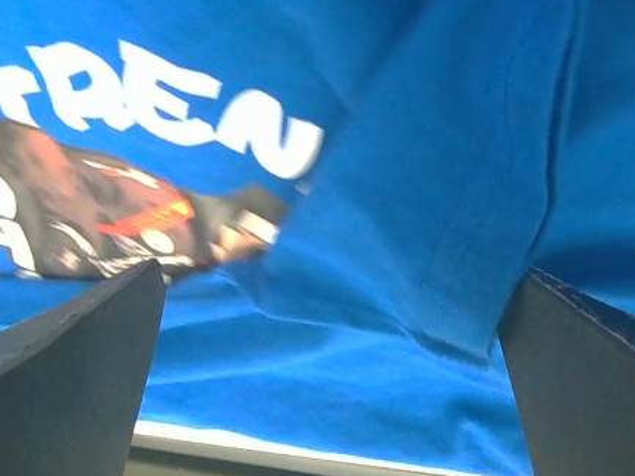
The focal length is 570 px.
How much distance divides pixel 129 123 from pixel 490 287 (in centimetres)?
13.3

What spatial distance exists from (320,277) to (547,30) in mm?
110

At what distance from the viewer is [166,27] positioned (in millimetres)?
168

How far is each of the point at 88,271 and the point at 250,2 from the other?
0.161m

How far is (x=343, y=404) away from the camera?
268 millimetres

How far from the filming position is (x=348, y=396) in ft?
0.866

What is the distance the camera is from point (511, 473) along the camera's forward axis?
0.258 metres

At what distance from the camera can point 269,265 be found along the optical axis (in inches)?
8.29

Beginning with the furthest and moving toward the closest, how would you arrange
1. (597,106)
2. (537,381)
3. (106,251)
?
(106,251) > (597,106) > (537,381)

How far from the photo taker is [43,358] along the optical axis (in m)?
0.089

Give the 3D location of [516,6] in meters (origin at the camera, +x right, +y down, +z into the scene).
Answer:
(0.049, -0.056, 0.131)

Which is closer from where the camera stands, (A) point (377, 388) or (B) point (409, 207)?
(B) point (409, 207)

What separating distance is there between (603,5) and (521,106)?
0.030 metres

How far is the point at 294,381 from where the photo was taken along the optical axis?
0.268 meters

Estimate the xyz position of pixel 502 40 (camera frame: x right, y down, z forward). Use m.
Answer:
(0.047, -0.050, 0.137)

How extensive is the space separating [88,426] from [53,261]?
0.601 ft

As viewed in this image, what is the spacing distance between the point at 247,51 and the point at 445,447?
7.56 inches

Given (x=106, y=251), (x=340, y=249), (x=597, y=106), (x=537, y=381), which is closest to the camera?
(x=537, y=381)

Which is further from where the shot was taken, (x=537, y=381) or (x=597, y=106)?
(x=597, y=106)

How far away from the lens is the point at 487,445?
0.247 metres

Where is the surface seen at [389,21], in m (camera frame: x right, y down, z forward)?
(0.020, -0.060, 0.150)

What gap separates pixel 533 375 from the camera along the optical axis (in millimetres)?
120

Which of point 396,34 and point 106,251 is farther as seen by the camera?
point 106,251
